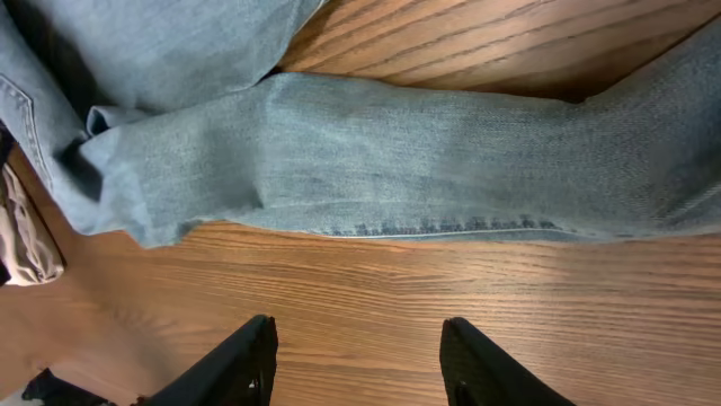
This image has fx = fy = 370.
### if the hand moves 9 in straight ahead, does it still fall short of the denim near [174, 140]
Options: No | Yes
No

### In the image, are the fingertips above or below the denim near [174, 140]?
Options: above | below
below

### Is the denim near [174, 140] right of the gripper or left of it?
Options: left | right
left

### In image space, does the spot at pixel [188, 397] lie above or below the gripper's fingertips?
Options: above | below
below

